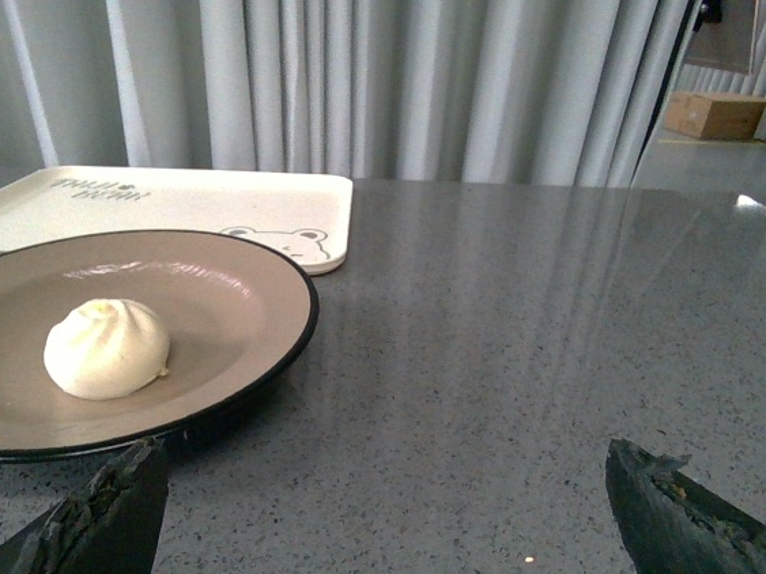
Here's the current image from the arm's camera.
(1) Planning a pinch grasp on the bun at (106, 348): how wide is it?
Solution: 5.8 cm
(2) From the camera, how far is the bun at (106, 348)?
Solution: 24.9 cm
